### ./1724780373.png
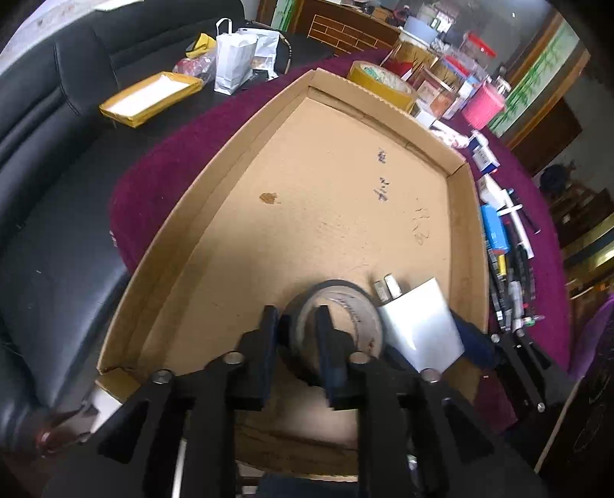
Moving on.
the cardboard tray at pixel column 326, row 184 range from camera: 17.7 cm.
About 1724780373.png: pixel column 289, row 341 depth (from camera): 10.6 cm.
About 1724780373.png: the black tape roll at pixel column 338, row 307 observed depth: 13.3 cm.
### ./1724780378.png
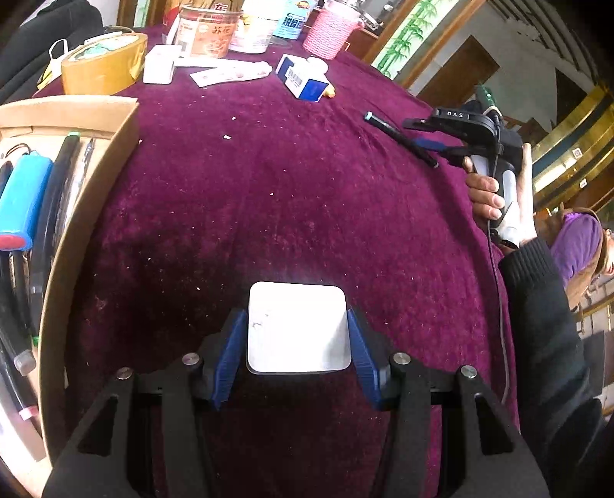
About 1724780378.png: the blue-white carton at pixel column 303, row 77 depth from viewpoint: 23.3 cm.
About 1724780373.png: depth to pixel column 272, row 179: 16.4 cm.
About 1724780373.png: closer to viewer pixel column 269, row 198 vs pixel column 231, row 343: Pixel column 231, row 343.
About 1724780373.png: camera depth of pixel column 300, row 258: 14.5 cm.
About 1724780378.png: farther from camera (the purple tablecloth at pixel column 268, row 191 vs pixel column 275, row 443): The purple tablecloth at pixel column 268, row 191.
